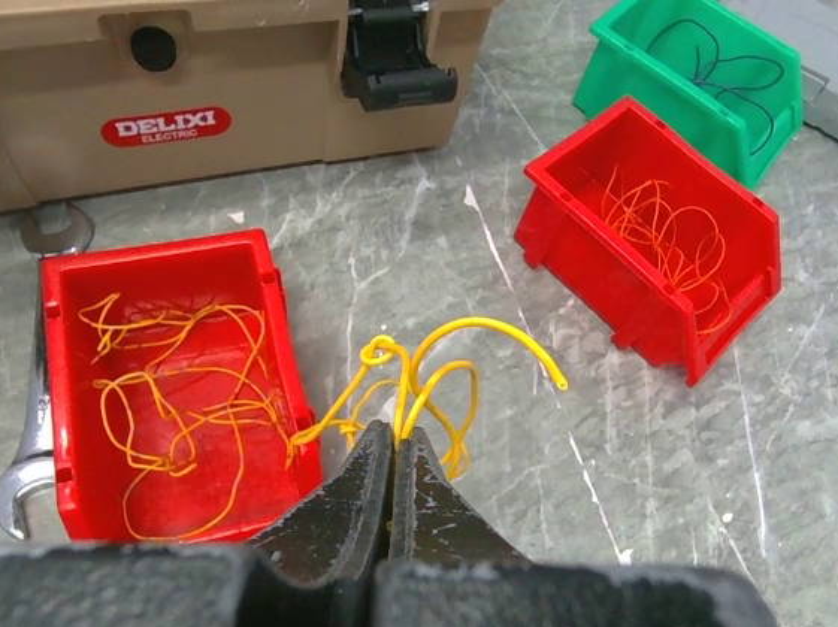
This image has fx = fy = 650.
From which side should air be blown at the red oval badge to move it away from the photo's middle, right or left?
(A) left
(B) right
(B)
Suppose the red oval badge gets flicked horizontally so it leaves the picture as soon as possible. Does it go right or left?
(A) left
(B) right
(A)
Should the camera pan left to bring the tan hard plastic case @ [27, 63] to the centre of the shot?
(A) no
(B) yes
(B)
